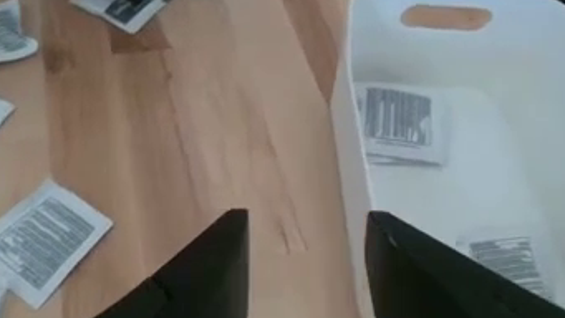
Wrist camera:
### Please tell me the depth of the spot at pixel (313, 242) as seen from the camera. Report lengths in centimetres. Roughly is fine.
30 centimetres.

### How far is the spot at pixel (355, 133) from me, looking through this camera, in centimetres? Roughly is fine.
28 centimetres.

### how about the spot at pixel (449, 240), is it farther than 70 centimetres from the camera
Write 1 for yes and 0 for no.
0

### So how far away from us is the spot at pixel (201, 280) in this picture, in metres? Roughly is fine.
0.07 metres.

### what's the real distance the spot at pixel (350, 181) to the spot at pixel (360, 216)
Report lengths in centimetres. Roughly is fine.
3 centimetres.

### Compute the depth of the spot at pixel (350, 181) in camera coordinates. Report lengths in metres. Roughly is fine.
0.30 metres.

